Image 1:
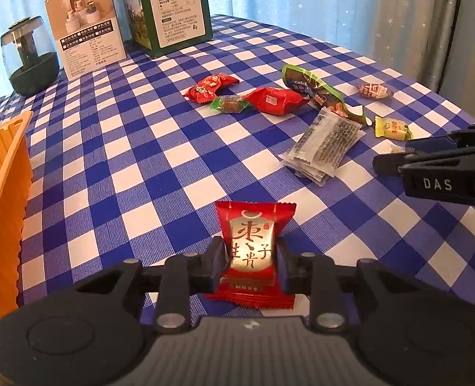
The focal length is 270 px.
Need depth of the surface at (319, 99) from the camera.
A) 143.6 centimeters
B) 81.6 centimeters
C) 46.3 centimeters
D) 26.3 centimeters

D)

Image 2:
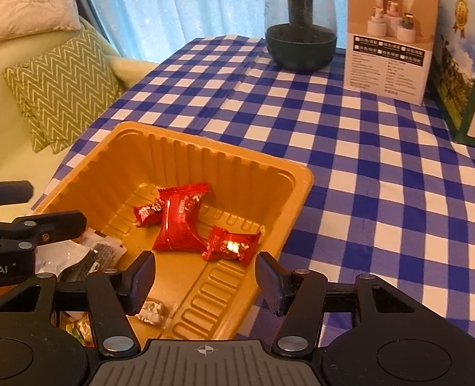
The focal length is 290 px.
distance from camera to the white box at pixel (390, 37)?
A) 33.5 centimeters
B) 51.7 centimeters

A)

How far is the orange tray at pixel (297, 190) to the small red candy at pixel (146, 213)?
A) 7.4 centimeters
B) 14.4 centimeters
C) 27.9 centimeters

B)

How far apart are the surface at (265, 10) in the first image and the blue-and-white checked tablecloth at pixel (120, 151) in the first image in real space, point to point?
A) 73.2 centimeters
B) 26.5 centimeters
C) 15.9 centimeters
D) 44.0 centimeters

A)

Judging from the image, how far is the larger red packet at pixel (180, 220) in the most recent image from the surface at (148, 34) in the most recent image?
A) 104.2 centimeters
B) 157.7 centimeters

A)

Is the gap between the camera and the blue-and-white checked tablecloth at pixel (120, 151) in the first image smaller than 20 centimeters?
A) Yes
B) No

B)

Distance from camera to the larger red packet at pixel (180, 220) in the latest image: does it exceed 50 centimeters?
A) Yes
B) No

B)

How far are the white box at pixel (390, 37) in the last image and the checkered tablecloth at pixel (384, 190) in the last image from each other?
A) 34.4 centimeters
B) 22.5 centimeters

B)

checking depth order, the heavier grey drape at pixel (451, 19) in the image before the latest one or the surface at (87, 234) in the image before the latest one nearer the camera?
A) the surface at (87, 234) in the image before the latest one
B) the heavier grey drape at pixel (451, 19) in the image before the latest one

A)

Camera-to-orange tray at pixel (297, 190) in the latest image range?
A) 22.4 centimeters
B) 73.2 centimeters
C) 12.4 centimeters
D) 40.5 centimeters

A)

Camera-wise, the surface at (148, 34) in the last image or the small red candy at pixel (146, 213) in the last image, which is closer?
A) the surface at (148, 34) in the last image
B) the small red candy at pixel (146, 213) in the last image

B)

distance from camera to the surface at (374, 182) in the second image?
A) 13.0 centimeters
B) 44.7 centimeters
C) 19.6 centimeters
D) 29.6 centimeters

D)

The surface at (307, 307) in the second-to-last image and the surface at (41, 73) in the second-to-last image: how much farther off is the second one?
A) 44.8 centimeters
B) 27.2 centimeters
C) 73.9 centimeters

B)

